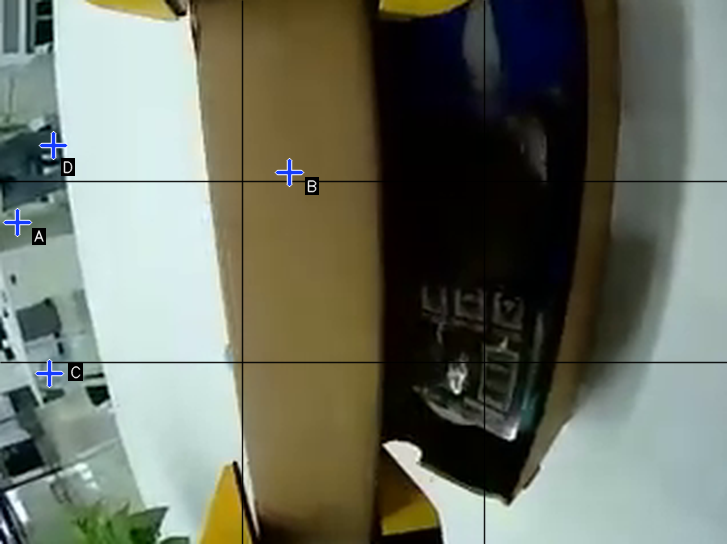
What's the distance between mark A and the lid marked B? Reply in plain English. It comes to 3.46 m.
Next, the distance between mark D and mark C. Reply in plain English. Looks like 3.09 m.
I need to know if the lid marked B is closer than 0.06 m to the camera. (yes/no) No
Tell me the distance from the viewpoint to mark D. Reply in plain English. It's 2.34 m away.
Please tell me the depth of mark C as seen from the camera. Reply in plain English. I'd estimate 4.27 m.
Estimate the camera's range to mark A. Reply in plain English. The camera is 2.65 m from mark A.
